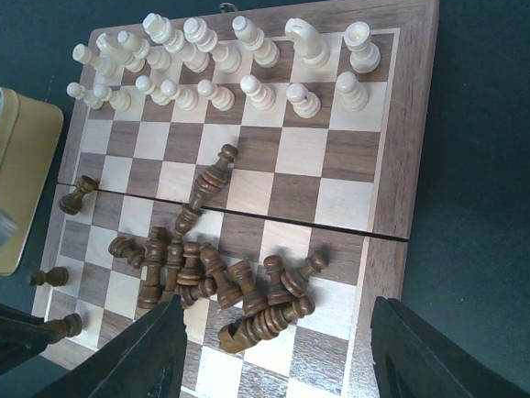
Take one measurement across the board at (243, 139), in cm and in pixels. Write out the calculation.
Actual size ≈ 14.1 cm
Edges: (233, 210), (263, 10)
Size in the image = √((263 - 233)² + (210 - 10)²) = 202 px
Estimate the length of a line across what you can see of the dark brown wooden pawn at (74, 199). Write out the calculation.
Actual size ≈ 3.4 cm
Edges: (64, 211), (93, 179)
Size in the image = √((93 - 64)² + (211 - 179)²) = 43 px
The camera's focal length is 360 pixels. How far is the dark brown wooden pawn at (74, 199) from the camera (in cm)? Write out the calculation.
Distance from the camera = focal length × actual size / size in the image = 360 × 3.4 / 43 = 28.5 cm
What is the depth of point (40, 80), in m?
0.386
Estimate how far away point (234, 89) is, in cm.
24.9
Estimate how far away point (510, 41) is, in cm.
20.4
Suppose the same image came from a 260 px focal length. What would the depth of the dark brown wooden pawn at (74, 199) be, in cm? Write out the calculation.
Distance from the camera = focal length × actual size / size in the image = 260 × 3.4 / 43 = 20.6 cm
